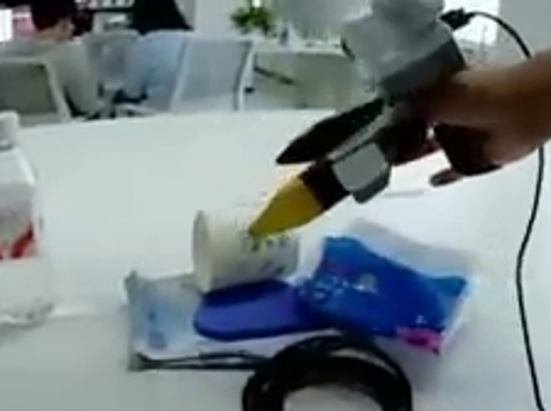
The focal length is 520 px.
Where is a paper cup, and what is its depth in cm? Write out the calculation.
Position in the image: (228, 258)
Endpoints: (244, 218), (244, 285)
Size in pixels = 285 - 218 = 67 px
Actual size ~ 5.6 cm
Distance from the camera = focal length * actual size / size in pixels = 520 * 5.6 / 67 = 43.5 cm
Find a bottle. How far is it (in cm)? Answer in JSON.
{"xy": [6, 179], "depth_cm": 36.8}
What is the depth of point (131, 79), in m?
2.125
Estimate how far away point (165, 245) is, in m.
0.562
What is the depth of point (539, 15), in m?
2.528
